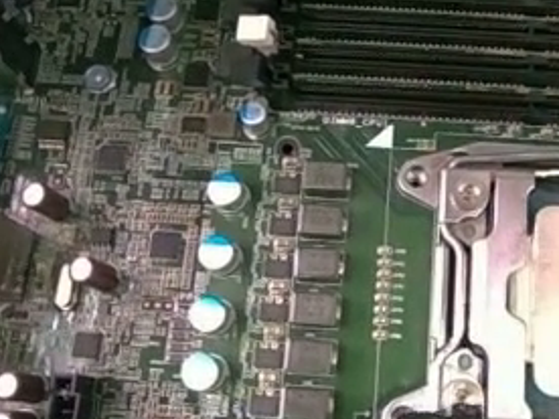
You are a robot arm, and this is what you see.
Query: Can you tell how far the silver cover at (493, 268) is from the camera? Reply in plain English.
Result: The silver cover at (493, 268) lies at roughly 180 mm from the camera.
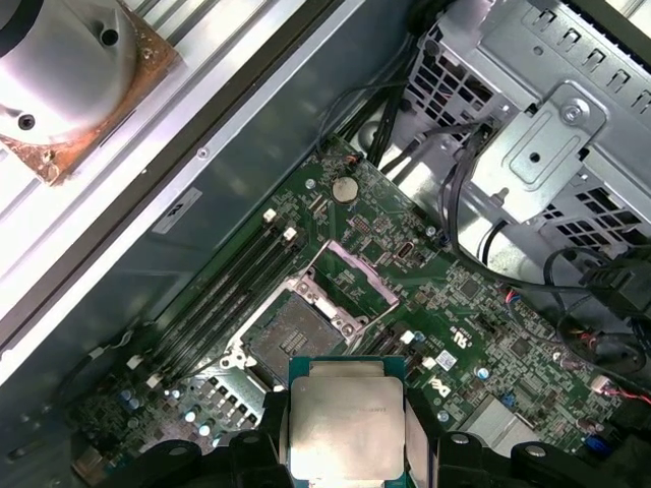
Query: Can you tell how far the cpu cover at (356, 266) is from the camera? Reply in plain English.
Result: The cpu cover at (356, 266) lies at roughly 312 mm from the camera.
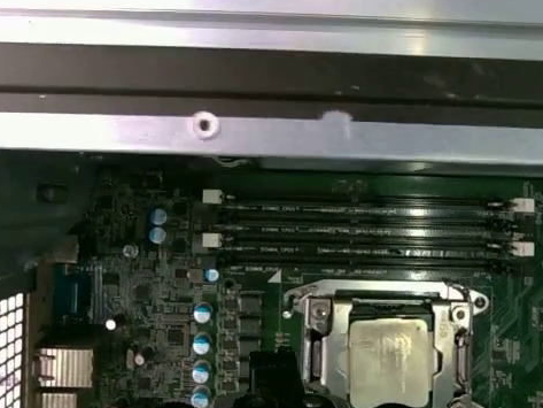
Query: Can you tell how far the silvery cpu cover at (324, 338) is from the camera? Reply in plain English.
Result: The silvery cpu cover at (324, 338) lies at roughly 224 mm from the camera.
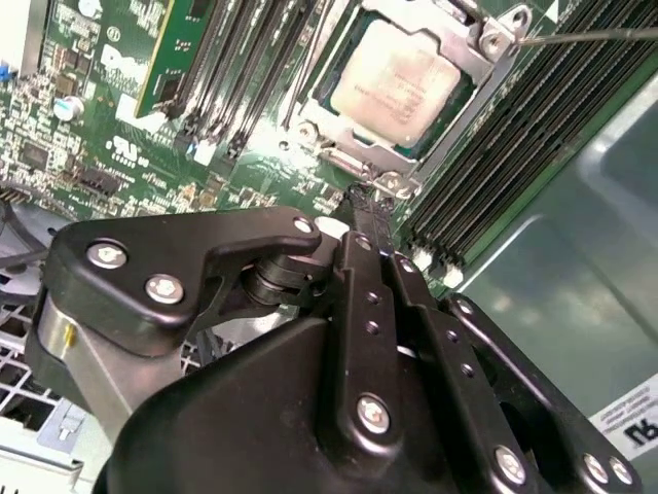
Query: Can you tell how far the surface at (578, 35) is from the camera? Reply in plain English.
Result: The surface at (578, 35) lies at roughly 130 mm from the camera.
